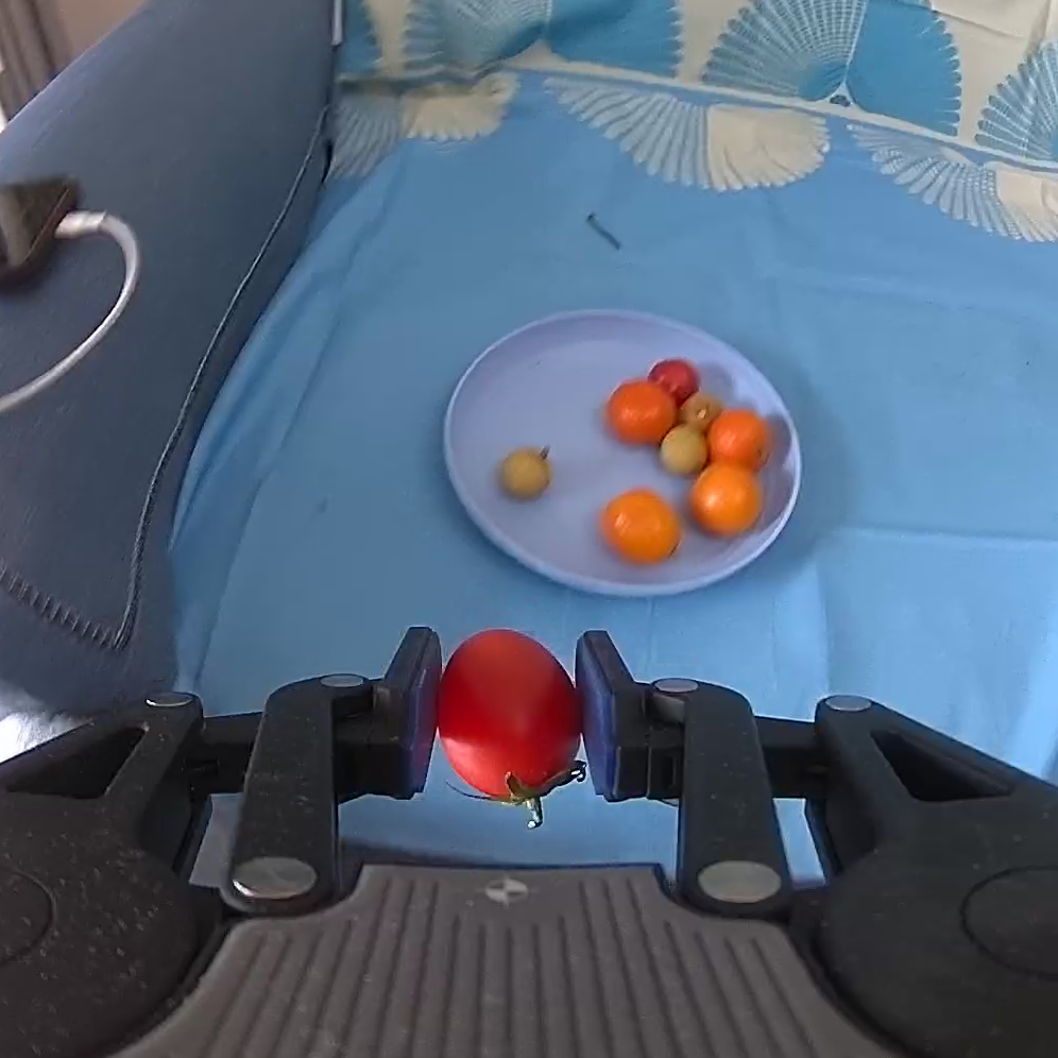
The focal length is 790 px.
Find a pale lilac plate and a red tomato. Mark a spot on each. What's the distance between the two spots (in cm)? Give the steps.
Pale lilac plate: pixel (504, 407), depth ≈ 45.2 cm
Red tomato: pixel (509, 713), depth ≈ 12.4 cm
Offset in the image plane ≈ 7.1 cm
Depth offset = 45.2 − 12.4 = 32.8 cm
Distance = √(offset in the image plane² + depth offset²) = √(7.1² + 32.8²) = 33.6 cm
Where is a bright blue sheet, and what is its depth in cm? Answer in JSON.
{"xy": [1012, 438], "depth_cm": 45.3}
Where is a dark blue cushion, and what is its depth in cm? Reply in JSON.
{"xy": [37, 407], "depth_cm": 29.1}
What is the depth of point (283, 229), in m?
0.536
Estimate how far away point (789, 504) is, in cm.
39.6
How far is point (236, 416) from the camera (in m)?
0.451
